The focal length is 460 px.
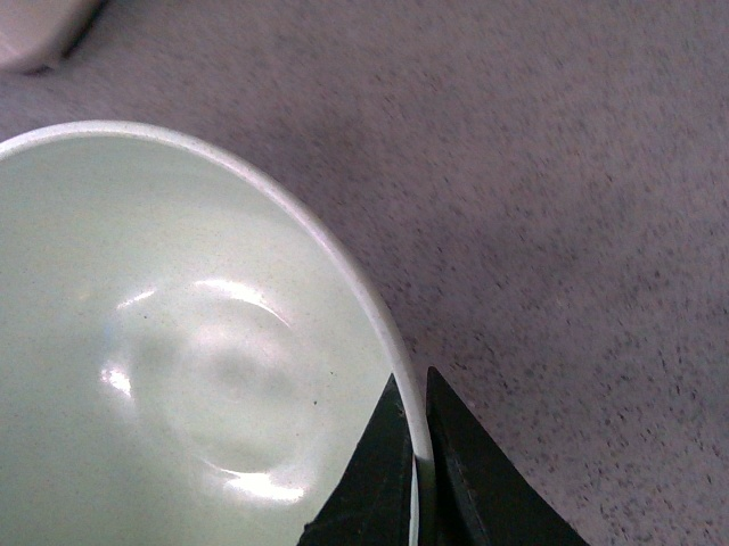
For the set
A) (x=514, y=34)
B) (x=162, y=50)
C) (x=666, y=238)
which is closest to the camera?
(x=666, y=238)

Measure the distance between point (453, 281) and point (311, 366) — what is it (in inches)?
5.30

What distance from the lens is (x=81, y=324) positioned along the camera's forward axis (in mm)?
144

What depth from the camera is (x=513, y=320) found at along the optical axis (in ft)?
0.784

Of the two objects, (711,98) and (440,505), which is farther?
(711,98)

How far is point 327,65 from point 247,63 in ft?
0.189

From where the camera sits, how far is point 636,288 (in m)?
0.234

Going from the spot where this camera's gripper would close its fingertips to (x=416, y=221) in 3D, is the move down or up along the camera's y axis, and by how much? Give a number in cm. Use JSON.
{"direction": "up", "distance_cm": 5.6}

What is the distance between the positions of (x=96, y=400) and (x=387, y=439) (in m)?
0.119

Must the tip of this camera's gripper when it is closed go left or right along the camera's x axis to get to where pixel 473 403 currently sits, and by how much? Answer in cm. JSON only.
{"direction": "right", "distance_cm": 4.7}

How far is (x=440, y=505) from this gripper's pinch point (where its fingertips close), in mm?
29

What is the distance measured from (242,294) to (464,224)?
15.6 cm

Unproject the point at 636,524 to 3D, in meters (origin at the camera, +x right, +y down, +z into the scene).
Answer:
(0.124, 0.113, 0.206)

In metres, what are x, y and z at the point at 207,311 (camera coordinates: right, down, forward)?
(-0.049, 0.010, 0.141)

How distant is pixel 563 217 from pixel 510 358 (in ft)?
0.277

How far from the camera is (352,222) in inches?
10.56

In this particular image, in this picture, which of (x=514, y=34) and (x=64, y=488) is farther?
(x=514, y=34)

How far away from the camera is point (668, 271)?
234 millimetres

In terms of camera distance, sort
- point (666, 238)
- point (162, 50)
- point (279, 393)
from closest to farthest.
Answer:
point (279, 393)
point (666, 238)
point (162, 50)

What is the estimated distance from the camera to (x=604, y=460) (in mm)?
215

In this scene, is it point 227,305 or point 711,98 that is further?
point 711,98

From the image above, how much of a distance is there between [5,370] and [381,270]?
172 millimetres

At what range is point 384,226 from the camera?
0.868 ft

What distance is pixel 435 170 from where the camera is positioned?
0.269 m

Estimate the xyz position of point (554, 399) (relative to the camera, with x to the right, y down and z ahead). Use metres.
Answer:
(0.094, 0.061, 0.225)

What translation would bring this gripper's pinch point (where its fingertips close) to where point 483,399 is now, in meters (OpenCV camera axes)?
(0.052, 0.039, 0.130)

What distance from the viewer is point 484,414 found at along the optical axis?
0.228m
